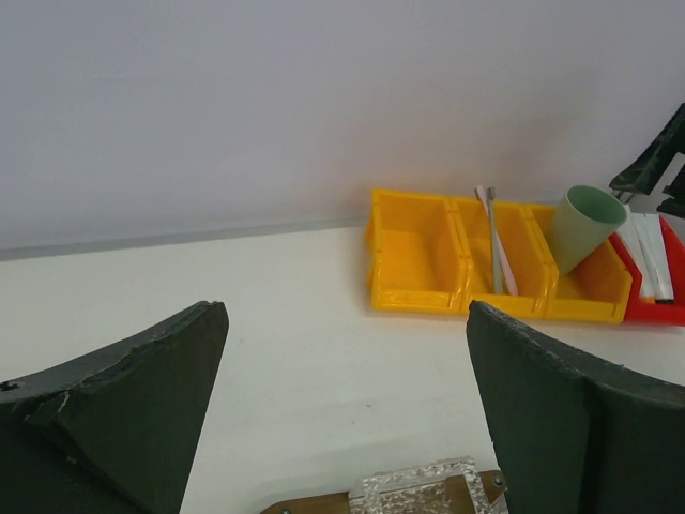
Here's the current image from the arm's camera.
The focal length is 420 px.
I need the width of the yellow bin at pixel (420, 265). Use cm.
12.7 centimetres wide.
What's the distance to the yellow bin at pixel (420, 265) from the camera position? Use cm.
It's roughly 63.7 centimetres from the lens.
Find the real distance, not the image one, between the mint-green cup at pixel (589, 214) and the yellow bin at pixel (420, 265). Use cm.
About 25.9 centimetres.
